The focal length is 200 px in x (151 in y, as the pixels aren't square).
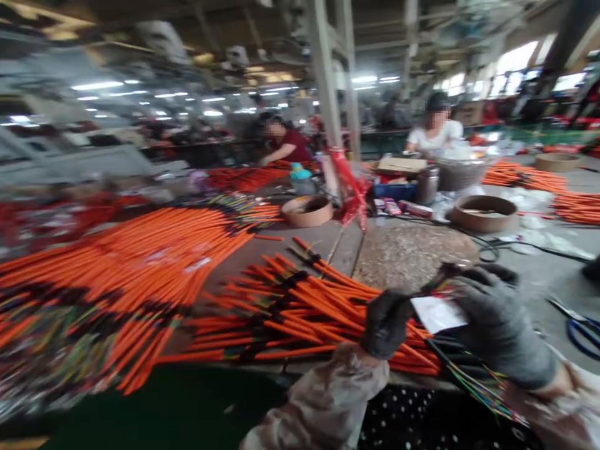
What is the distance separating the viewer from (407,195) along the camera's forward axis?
801mm

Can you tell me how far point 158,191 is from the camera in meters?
1.499

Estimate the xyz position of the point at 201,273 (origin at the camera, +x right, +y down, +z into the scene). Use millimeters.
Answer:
(-294, 205, 770)

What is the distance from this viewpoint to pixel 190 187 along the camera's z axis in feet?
4.999

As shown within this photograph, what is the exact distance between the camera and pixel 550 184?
619mm

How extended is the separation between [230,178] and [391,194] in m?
1.231

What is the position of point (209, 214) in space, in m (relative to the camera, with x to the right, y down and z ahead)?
(-0.286, -0.047, 0.809)

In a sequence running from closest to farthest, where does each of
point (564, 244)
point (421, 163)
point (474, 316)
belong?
point (474, 316), point (564, 244), point (421, 163)

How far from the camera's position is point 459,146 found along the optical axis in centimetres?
65.5

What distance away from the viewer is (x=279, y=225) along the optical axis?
38.09 inches

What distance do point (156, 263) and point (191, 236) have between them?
124 mm

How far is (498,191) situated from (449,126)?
0.788 metres

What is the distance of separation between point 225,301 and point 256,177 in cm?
128.9

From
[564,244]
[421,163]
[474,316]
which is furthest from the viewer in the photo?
[421,163]

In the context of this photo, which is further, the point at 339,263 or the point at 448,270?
the point at 339,263

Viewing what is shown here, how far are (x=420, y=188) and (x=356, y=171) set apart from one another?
0.420 metres

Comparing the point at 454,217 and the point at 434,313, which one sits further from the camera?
the point at 454,217

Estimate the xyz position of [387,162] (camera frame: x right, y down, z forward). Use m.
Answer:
(0.482, -0.480, 1.026)

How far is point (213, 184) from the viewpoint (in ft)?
5.230

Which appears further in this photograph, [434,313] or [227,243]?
[227,243]

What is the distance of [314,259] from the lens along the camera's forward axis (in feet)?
2.190

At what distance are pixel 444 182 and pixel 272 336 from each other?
887mm

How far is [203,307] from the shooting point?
0.674 meters
